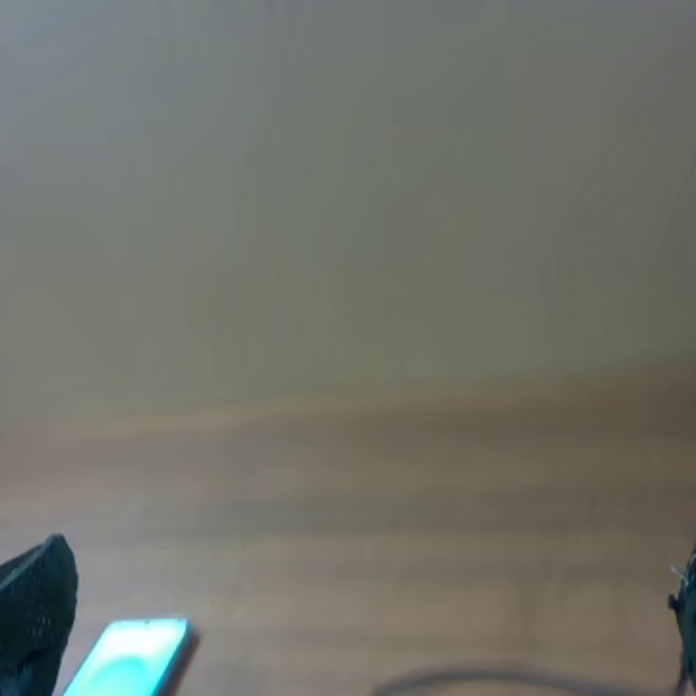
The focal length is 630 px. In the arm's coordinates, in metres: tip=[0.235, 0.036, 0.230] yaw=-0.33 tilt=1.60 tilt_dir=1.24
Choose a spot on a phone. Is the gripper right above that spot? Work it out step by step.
Phone: pixel (134, 666)
Going straight down, the gripper lands: below the picture
Offset right in the picture: about -0.213 m
Offset up in the picture: about 0.215 m
Picture right, in the arm's axes = (cos(yaw), sin(yaw)) = (cos(-0.33), sin(-0.33)) = (0.946, -0.324)
Picture up, in the arm's axes = (-sin(yaw), cos(yaw)) = (0.324, 0.946)
Move = offset right * picture right + offset up * picture up = -0.213 * (0.946, -0.324) + 0.215 * (0.324, 0.946) = (-0.132, 0.272) m
Goal = tip + move = (0.235, 0.036) + (-0.132, 0.272) = (0.103, 0.308) m
Distance to move = sqrt((-0.132)^2 + 0.272^2) = 0.302 m
Lined up (within 0.02 m)? 0.302 >= 0.02, so no
